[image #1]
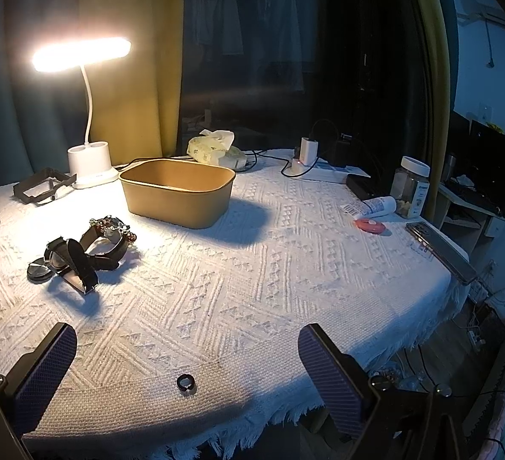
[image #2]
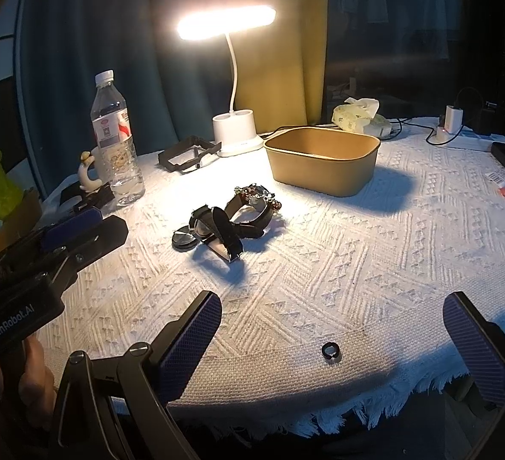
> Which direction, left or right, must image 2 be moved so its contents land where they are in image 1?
Left.
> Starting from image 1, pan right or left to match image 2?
Left.
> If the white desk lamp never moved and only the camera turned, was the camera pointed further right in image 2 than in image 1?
No.
